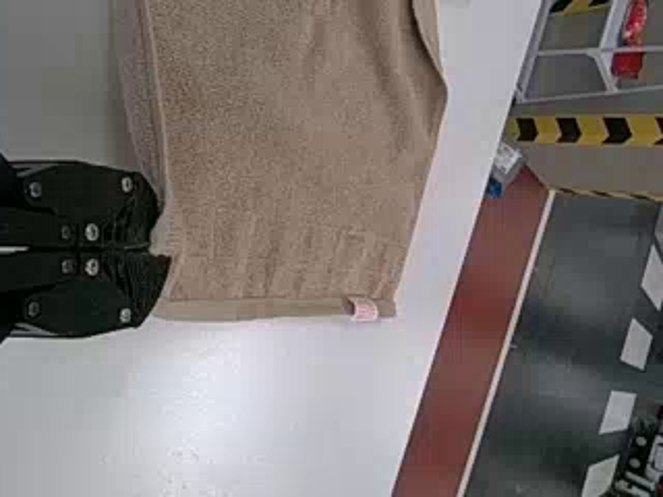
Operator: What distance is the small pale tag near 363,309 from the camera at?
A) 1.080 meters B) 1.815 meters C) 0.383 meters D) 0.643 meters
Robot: C
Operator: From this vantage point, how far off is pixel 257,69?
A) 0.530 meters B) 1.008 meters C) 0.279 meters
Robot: C
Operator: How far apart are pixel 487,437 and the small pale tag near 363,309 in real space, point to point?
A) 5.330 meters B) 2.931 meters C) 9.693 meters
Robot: B
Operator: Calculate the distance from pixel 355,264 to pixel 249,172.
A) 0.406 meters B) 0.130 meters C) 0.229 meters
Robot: B
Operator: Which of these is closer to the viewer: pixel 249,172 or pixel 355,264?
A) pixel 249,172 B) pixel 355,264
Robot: A
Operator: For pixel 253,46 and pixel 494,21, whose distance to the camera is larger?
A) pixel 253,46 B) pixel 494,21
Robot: B
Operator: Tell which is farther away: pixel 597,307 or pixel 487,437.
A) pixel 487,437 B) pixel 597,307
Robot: B
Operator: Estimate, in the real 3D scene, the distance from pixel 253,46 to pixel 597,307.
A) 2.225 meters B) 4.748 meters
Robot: B
